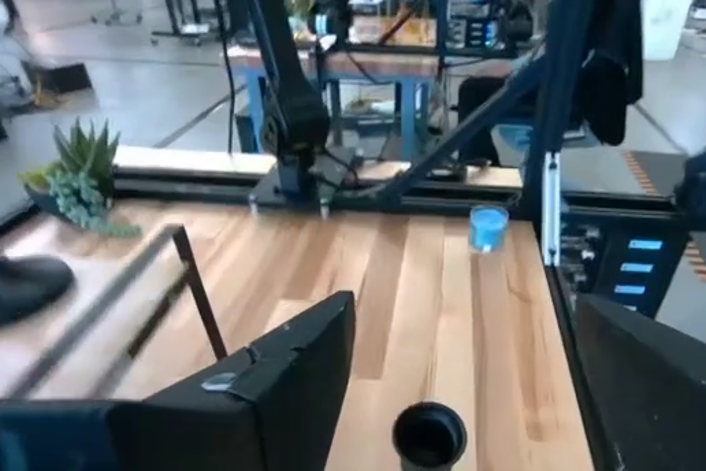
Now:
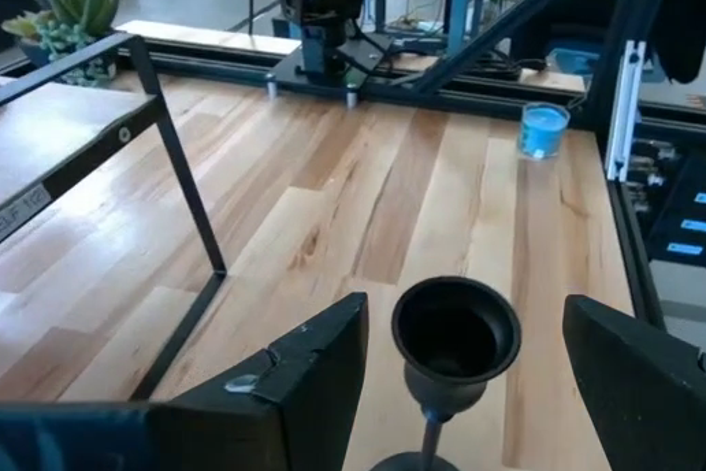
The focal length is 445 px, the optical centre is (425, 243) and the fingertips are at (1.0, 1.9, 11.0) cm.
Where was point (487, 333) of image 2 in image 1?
[450, 437]
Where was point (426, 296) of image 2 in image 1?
[410, 417]
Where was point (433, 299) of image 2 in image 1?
[415, 418]
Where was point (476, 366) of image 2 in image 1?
[444, 457]
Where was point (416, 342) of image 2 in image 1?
[405, 445]
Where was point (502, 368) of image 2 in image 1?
[458, 457]
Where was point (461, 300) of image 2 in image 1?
[433, 418]
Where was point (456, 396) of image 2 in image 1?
out of view
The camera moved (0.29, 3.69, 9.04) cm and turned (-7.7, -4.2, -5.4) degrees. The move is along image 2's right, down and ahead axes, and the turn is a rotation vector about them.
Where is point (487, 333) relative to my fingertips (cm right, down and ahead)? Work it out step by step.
In image 1: (450, 437)
Lens distortion: small
Without the rotation = (450, 437) rotated by (7.7, 4.2, 5.4) degrees = (466, 373)
Shift in y = 373 - 333 = 40 px
Pixels from centre = 373 - 243 = 130 px
Depth = (focal length * move down - pixels from centre * move ahead) / shift = (445 * 3.69 - 130 * 9.04) / 40 = (1642.05 - 1175.2) / 40 = 466.85 / 40 = 11.7 cm
Right of the camera = (x - centre x) * depth / focal length = (487 - 425) * 11.7 / 445 = 1.6 cm
Down from the camera = (y - centre y) * depth / focal length = (333 - 243) * 11.7 / 445 = 2.4 cm
From the fingertips = (right, down, depth) - fingertips = (1.6, 2.4, 11.7) - (1.0, 1.9, 11.0) = (0.6, 0.5, 0.7) cm
Between the fingers? yes
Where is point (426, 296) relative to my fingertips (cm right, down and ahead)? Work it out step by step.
In image 1: (410, 417)
Lens distortion: small
Without the rotation = (410, 417) rotated by (7.7, 4.2, 5.4) degrees = (430, 350)
Shift in y = 350 - 296 = 54 px
Pixels from centre = 350 - 243 = 107 px
Depth = (focal length * move down - pixels from centre * move ahead) / shift = (445 * 3.69 - 107 * 9.04) / 54 = (1642.05 - 967.28) / 54 = 674.77 / 54 = 12.5 cm
Right of the camera = (x - centre x) * depth / focal length = (426 - 425) * 12.5 / 445 = 0.0 cm
Down from the camera = (y - centre y) * depth / focal length = (296 - 243) * 12.5 / 445 = 1.5 cm
From the fingertips = (right, down, depth) - fingertips = (0.0, 1.5, 12.5) - (1.0, 1.9, 11.0) = (-1.0, -0.4, 1.5) cm
Between the fingers? no
